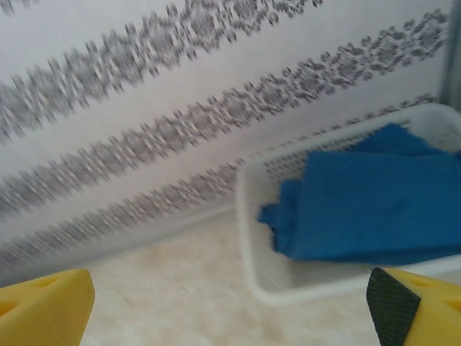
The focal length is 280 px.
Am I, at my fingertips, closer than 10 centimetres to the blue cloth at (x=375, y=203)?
No.

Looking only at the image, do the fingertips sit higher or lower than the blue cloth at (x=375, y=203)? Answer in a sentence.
The fingertips are lower in the image.

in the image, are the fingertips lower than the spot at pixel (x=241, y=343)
No.

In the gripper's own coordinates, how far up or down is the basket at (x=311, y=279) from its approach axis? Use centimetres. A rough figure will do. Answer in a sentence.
The up/down move of the end effector in its own frame that lines it up with the basket at (x=311, y=279) is 25 centimetres down.

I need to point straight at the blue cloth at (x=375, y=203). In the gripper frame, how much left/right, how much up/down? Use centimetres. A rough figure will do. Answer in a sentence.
Aligning the claw with the blue cloth at (x=375, y=203) in the gripper's own frame takes 18 centimetres to the right and 11 centimetres down.

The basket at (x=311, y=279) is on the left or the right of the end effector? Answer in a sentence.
With the gripper as reference, the basket at (x=311, y=279) sits to the right.

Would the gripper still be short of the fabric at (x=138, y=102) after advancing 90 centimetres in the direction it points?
No.

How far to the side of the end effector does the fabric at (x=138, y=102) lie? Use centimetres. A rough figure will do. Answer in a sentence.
To be in line with the fabric at (x=138, y=102), the fingertips should slide 14 centimetres to the left.

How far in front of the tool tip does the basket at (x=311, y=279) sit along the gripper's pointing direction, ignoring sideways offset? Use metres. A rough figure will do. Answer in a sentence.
For the fingertips to be even with the basket at (x=311, y=279), the arm must advance 0.25 metres.

